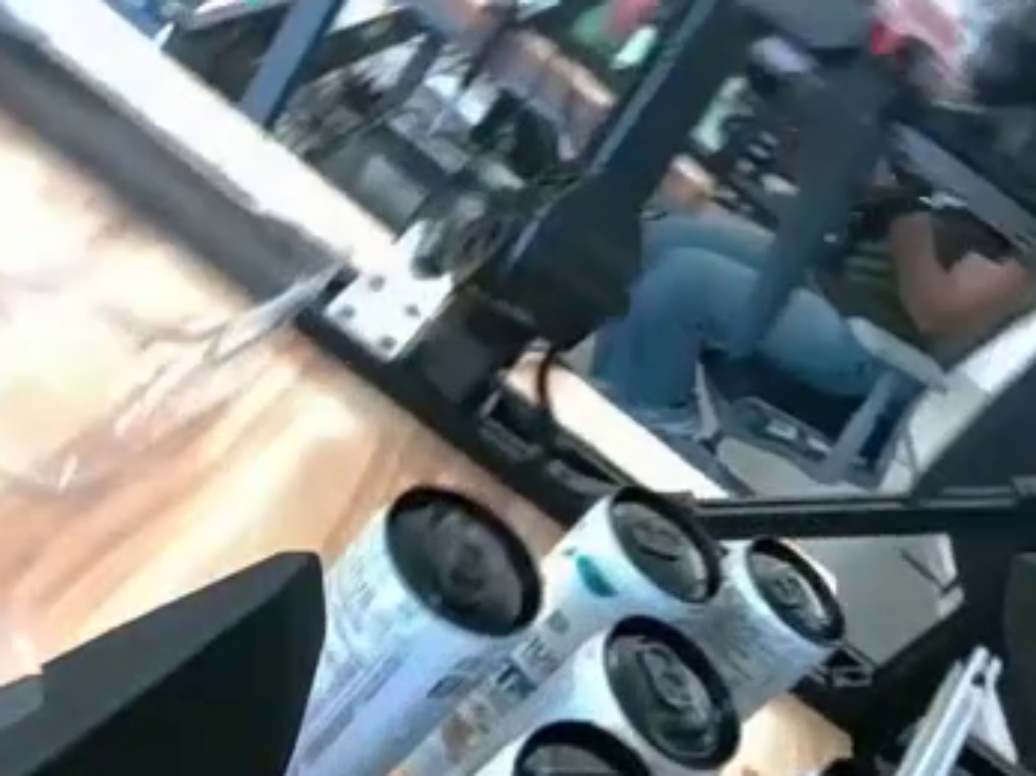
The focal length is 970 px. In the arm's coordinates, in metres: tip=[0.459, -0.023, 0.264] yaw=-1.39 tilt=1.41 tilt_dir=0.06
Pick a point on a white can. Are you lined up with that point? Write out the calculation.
White can: pixel (437, 574)
Spot straight below the gripper: below the picture
Error right in the picture ≈ 0.017 m
Error up in the picture ≈ 0.127 m
Picture right, in the arm's axes = (cos(yaw), sin(yaw)) = (cos(-1.39), sin(-1.39)) = (0.180, -0.984)
Picture up, in the arm's axes = (-sin(yaw), cos(yaw)) = (0.984, 0.180)
Move = error right * picture right + error up * picture up = 0.017 * (0.180, -0.984) + 0.127 * (0.984, 0.180) = (0.128, 0.006) m
Goal = tip + move = (0.459, -0.023) + (0.128, 0.006) = (0.587, -0.017) m
Distance to move = sqrt(0.128^2 + 0.006^2) = 0.128 m
Lined up (within 0.02 m)? 0.128 >= 0.02, so no
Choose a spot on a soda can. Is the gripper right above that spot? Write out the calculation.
Soda can: pixel (774, 631)
Spot straight below the gripper: below the picture
Error right in the picture ≈ 0.161 m
Error up in the picture ≈ 0.198 m
Picture right, in the arm's axes = (cos(yaw), sin(yaw)) = (cos(-1.39), sin(-1.39)) = (0.180, -0.984)
Picture up, in the arm's axes = (-sin(yaw), cos(yaw)) = (0.984, 0.180)
Move = error right * picture right + error up * picture up = 0.161 * (0.180, -0.984) + 0.198 * (0.984, 0.180) = (0.224, -0.123) m
Goal = tip + move = (0.459, -0.023) + (0.224, -0.123) = (0.683, -0.146) m
Distance to move = sqrt(0.224^2 + (-0.123)^2) = 0.256 m
Lined up (within 0.02 m)? 0.256 >= 0.02, so no
